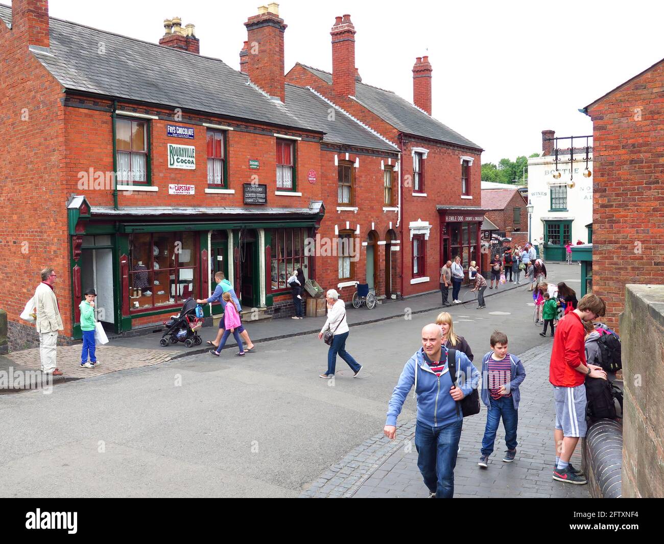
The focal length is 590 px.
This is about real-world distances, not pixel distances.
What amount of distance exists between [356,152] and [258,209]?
6.84 metres

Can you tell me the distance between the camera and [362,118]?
92.7ft

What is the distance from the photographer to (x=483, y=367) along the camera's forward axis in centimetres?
716

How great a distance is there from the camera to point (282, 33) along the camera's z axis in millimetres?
22391

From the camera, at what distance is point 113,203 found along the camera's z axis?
1527 cm

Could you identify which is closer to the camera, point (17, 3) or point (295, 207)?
point (17, 3)

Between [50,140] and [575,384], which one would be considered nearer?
[575,384]

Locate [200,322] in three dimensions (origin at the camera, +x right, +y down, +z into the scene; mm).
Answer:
(-3239, 1233, 14531)

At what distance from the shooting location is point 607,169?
9344 mm

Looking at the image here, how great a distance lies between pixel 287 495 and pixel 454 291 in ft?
67.0

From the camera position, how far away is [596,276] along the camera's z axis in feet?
30.7

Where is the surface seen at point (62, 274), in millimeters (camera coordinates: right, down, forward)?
(-6706, 51, 14688)

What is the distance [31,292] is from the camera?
643 inches

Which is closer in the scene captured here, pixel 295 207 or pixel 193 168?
pixel 193 168

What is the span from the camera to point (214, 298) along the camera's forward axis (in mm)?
14438

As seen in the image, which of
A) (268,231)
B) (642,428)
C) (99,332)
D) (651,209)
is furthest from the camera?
(268,231)

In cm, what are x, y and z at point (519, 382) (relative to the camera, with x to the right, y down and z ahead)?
(221, 130, 697)

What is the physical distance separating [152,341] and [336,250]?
1008cm

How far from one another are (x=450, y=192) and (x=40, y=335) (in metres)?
24.3

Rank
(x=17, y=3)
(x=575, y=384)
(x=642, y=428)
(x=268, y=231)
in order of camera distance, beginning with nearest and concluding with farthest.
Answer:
(x=642, y=428)
(x=575, y=384)
(x=17, y=3)
(x=268, y=231)

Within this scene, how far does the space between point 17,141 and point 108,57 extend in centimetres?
356

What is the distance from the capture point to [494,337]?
7.02 m
